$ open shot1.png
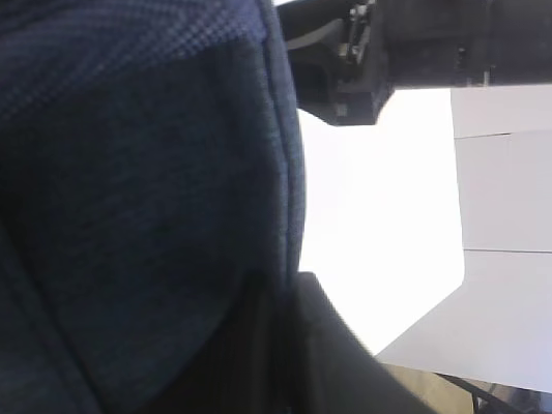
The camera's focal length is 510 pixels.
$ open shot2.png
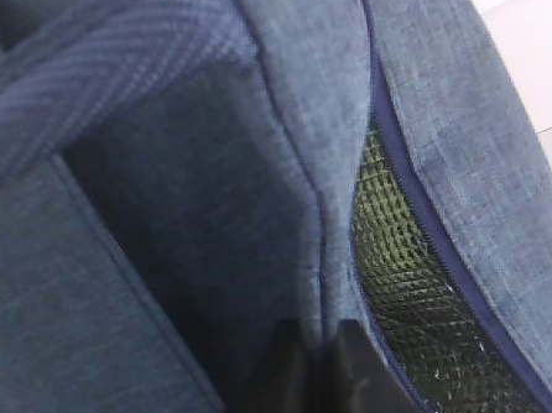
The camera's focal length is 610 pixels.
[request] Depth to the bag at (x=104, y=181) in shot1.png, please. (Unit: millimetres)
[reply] 95 millimetres
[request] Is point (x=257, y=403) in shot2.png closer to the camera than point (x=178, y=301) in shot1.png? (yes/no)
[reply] Yes
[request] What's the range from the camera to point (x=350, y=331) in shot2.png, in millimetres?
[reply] 108 millimetres
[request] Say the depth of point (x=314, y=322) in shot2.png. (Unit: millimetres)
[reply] 106 millimetres
